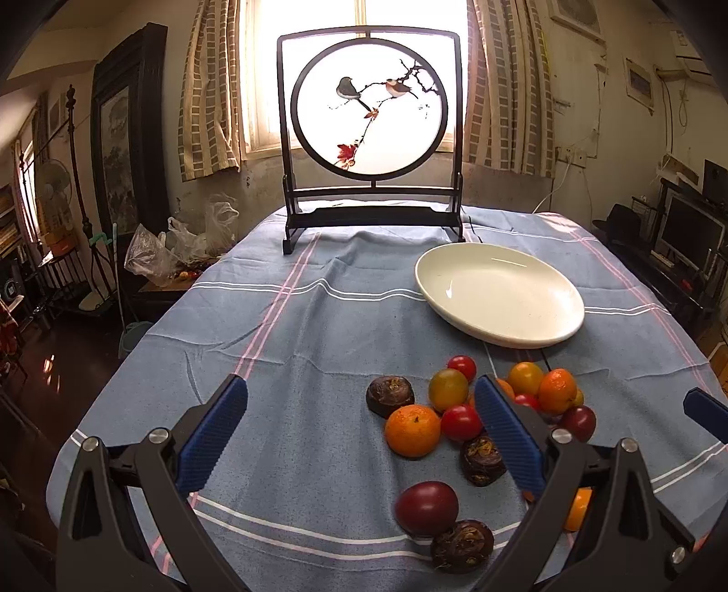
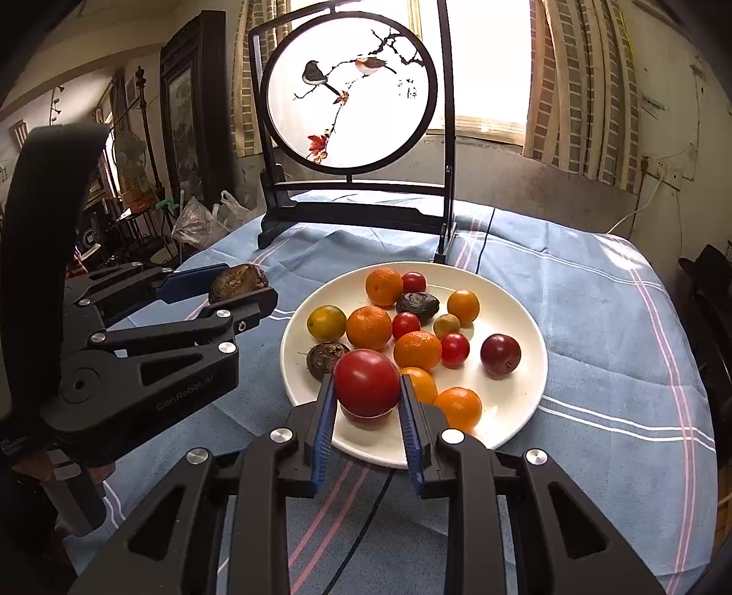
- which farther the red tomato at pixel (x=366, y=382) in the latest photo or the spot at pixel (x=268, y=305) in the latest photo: The spot at pixel (x=268, y=305) in the latest photo.
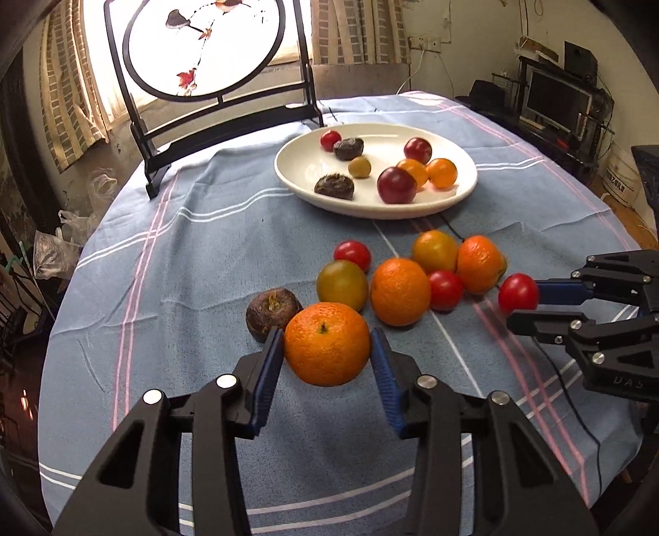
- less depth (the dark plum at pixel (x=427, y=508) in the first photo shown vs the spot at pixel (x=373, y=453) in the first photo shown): The dark plum at pixel (x=427, y=508) in the first photo shown.
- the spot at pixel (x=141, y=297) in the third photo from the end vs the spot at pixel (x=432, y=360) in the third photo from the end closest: The spot at pixel (x=432, y=360) in the third photo from the end.
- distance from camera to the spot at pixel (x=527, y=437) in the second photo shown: 19.7 centimeters.
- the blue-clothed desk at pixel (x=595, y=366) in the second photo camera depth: 23.8 centimeters.
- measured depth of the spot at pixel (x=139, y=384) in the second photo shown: 6.6 centimeters.
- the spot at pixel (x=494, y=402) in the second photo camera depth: 22.2 centimeters.
